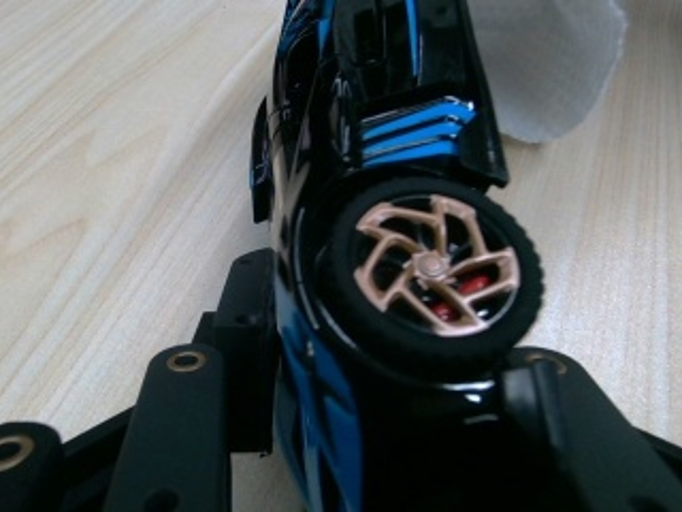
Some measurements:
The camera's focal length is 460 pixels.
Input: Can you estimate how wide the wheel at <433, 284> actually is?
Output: 30 millimeters
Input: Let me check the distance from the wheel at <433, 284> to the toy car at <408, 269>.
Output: 4 millimeters
